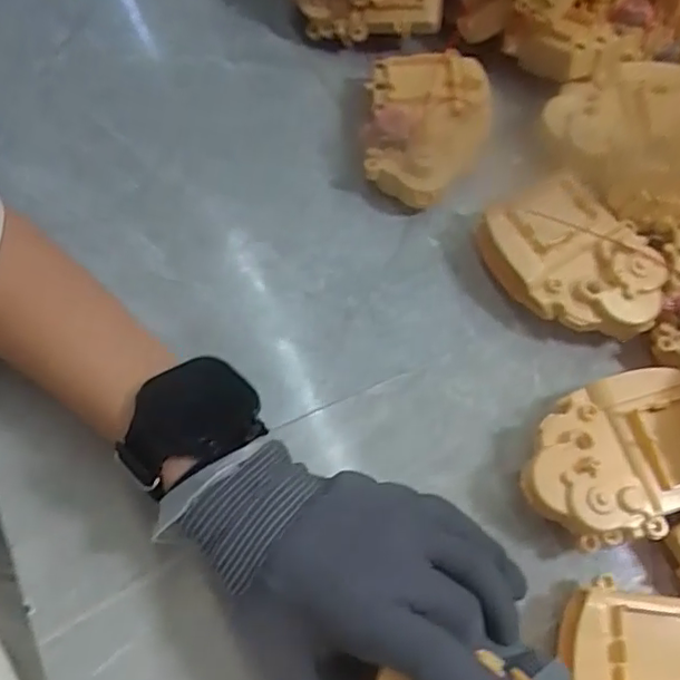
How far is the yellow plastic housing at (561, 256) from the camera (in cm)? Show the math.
Opposite edges: (500, 205), (645, 331)
True span ≈ 10.7 cm
Span in the image = √((645 - 500)² + (331 - 205)²) = 192 px
Focal length ≈ 660 px
Depth = focal length · true span / span in the image = 660 · 10.7 / 192 = 36.8 cm
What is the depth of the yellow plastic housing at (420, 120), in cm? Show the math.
Opposite edges: (423, 52), (423, 209)
True span ≈ 9.5 cm
Span in the image = 209 - 52 = 157 px
Depth = focal length · true span / span in the image = 660 · 9.5 / 157 = 39.9 cm
